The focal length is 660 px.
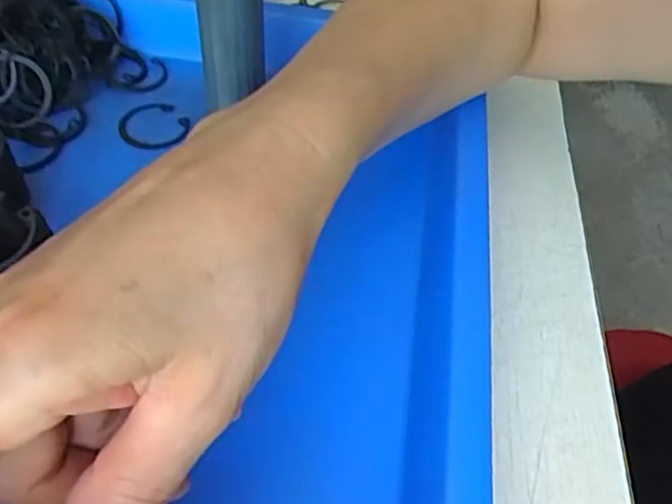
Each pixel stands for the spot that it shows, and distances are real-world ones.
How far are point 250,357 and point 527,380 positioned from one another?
0.141 m

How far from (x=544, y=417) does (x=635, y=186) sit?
132.1cm

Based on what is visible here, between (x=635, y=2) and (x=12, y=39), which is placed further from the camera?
(x=12, y=39)

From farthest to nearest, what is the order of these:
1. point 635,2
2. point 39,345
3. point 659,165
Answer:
point 659,165 → point 635,2 → point 39,345

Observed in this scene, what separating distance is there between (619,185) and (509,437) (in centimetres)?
132.9

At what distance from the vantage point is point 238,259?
0.520 feet

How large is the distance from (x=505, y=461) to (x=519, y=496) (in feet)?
0.041

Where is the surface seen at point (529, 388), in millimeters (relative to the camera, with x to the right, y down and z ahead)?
(76, 54, 259)

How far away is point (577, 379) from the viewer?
0.264m

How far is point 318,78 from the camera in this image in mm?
199

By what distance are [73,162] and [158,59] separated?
0.090m

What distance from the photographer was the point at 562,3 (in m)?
0.284

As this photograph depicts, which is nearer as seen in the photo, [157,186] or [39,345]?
[39,345]

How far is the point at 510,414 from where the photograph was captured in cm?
25.1

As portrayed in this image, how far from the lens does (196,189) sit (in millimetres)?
164

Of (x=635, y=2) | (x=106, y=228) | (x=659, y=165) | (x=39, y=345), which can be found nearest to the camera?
(x=39, y=345)

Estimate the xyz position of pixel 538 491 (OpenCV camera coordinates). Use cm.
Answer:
(7.2, 8.5, 23.3)

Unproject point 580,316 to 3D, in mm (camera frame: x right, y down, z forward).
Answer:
(106, 28, 285)

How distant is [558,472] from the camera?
238 mm

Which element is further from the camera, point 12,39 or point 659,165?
point 659,165

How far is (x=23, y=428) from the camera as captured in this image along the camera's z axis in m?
0.143

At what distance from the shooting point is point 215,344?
0.157m
